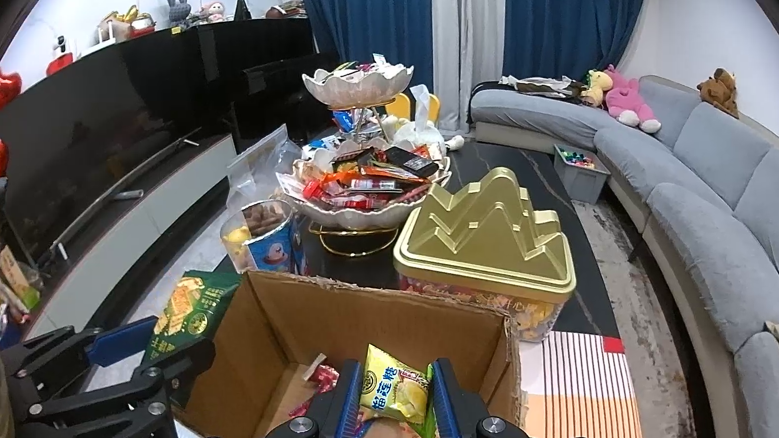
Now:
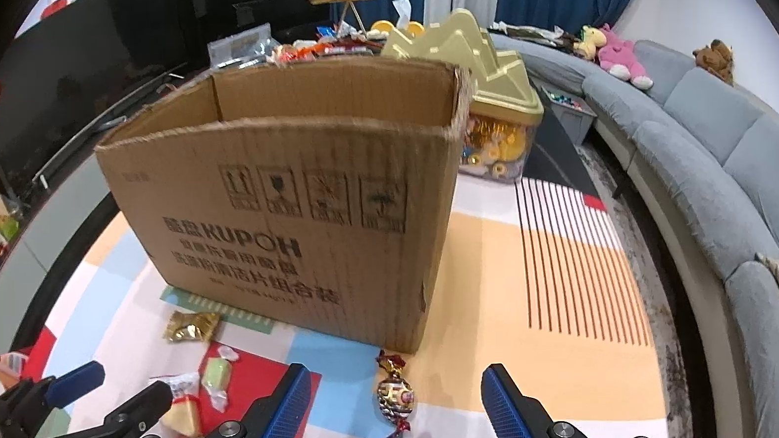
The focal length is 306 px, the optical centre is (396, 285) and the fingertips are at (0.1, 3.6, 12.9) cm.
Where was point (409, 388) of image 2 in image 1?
out of view
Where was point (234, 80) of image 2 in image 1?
[275, 286]
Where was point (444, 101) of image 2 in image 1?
[490, 339]
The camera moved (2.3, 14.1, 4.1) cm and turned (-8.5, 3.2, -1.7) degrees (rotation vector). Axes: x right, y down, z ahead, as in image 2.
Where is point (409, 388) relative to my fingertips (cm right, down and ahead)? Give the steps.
In image 1: out of view, so can't triangulate
Depth by eye ≈ 17.2 cm
Right of the camera ≈ 0.8 cm
Down from the camera ≈ 6.1 cm
Offset = (right, down, depth) - fingertips = (0.8, 6.1, 17.2) - (0.1, 3.6, 12.9) = (0.7, 2.5, 4.3) cm
Would the fingertips close on that exact spot? no
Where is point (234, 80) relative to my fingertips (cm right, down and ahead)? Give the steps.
In image 1: (275, 286)
Lens distortion: too large to triangulate
Depth by eye ≈ 19.8 cm
Right of the camera ≈ -14.3 cm
Down from the camera ≈ -18.1 cm
Offset = (right, down, depth) - fingertips = (-14.3, -18.1, 19.8) - (0.1, 3.6, 12.9) = (-14.4, -21.7, 6.9) cm
Would the fingertips close on that exact spot? no
